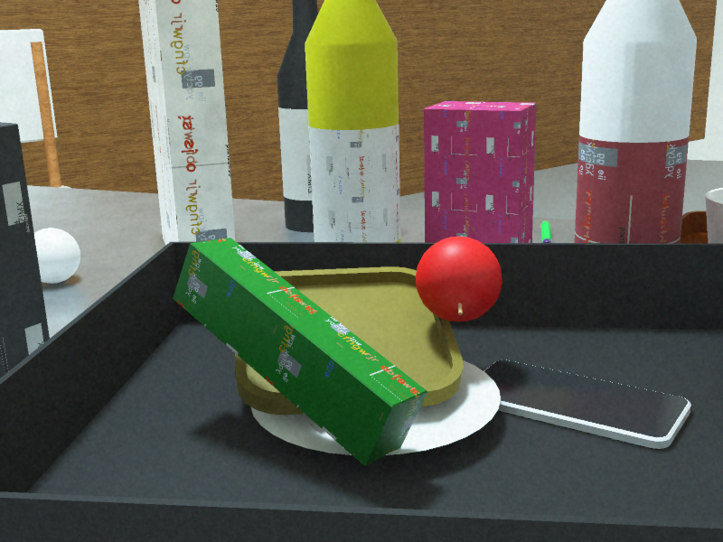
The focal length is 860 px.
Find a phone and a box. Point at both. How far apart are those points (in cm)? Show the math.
Phone: pixel (589, 405), depth ~ 56.4 cm
Box: pixel (299, 349), depth ~ 49.7 cm
Offset in the image plane ~ 19.0 cm
Depth offset = 56.4 - 49.7 = 6.7 cm
Straight-line distance = sqrt(offset in the image plane**2 + depth offset**2) = sqrt(19.0**2 + 6.7**2) = 20.1 cm
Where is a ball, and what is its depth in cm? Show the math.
Position in the image: (56, 255)
Edge pixels: (55, 229), (62, 280)
Apparent size = sqrt((62 - 55)**2 + (280 - 229)**2) = 51 px
Actual size ~ 5.2 cm
Depth = focal length * actual size / apparent size = 860 * 5.2 / 51 = 87.7 cm
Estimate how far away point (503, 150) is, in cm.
84.7
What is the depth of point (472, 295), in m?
0.58
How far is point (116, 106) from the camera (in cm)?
320.6
